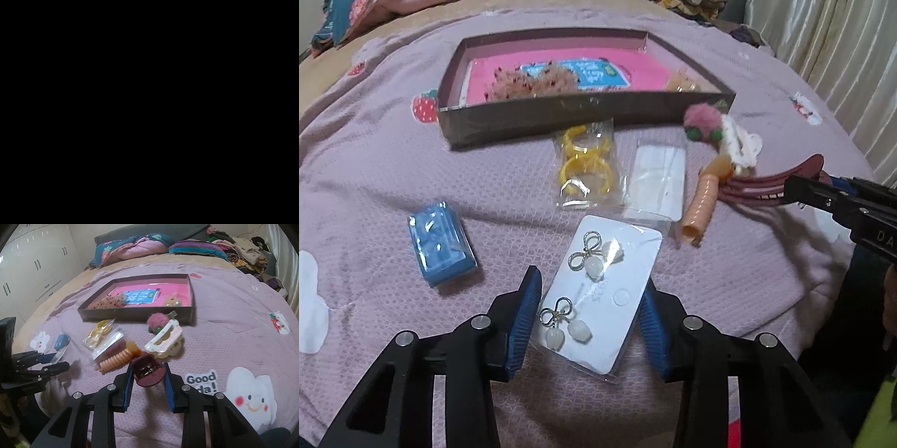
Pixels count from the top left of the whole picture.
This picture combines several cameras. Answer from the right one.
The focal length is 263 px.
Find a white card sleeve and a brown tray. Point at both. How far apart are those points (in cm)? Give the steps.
White card sleeve: pixel (656, 182), depth ≈ 17.9 cm
Brown tray: pixel (586, 109), depth ≈ 20.8 cm
Difference in the image plane ≈ 8.0 cm
Depth difference = 20.8 - 17.9 = 2.9 cm
Straight-line distance = sqrt(difference in the image plane^2 + depth difference^2) = sqrt(8.0^2 + 2.9^2) = 8.5 cm
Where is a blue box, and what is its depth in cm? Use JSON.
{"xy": [441, 245], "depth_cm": 12.8}
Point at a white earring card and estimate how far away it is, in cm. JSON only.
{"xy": [603, 292], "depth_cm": 10.9}
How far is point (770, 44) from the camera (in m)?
1.17
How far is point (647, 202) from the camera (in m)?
0.17
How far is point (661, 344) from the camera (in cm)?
6.9
